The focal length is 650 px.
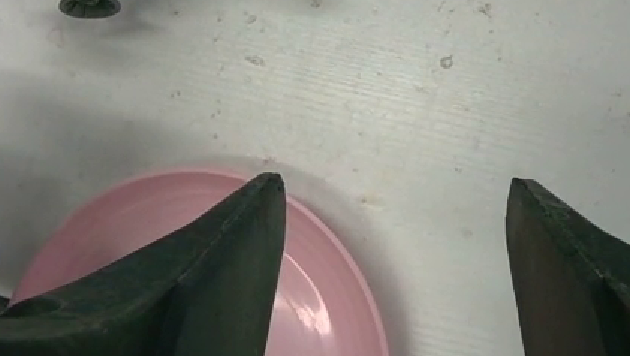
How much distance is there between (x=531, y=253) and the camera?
4.61 inches

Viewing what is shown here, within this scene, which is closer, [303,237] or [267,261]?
[267,261]

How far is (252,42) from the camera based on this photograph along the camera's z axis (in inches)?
14.00

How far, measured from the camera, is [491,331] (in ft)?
1.029

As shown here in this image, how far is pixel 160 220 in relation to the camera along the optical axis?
1.187ft

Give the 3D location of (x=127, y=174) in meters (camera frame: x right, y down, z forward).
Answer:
(-0.100, -0.003, 0.373)

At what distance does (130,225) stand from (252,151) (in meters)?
0.075

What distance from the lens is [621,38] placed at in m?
0.300

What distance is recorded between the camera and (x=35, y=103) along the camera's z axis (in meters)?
0.391

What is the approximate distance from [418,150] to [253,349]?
0.216 metres

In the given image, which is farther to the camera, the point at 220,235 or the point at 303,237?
the point at 303,237

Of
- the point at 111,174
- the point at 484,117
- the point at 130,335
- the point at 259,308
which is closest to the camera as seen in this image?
the point at 130,335

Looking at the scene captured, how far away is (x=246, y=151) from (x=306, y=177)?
3.6 centimetres

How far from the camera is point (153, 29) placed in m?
0.373

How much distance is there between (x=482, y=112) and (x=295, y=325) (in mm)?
141

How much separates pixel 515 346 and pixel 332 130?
0.139m

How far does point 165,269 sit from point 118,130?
0.297 m

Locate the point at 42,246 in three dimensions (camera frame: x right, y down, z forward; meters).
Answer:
(-0.135, 0.033, 0.353)

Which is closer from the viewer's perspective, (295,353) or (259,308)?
(259,308)

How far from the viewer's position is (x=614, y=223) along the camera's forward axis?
299 mm

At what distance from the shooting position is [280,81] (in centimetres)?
35.0

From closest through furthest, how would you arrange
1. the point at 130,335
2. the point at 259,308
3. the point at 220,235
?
the point at 130,335, the point at 220,235, the point at 259,308

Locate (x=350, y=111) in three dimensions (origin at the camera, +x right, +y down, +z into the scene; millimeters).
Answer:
(19, -35, 338)
